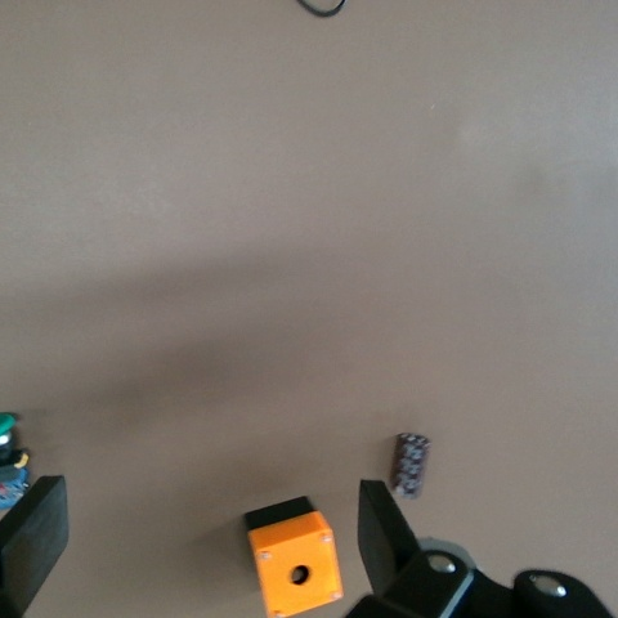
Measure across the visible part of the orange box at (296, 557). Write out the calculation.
True span ≈ 7.7 cm
Edge pixels: (256, 567), (335, 548)
Span in pixels = √((335 − 256)² + (567 − 548)²) = 81 px
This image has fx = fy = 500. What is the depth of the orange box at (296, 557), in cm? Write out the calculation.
Distance from the camera = focal length × true span ÷ span in pixels = 500 × 7.7 ÷ 81 = 47.5 cm
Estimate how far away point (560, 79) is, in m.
0.511
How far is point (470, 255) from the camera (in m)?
0.521
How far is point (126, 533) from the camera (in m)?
0.489
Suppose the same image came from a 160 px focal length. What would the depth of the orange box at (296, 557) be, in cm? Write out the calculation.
Distance from the camera = focal length × true span ÷ span in pixels = 160 × 7.7 ÷ 81 = 15.2 cm
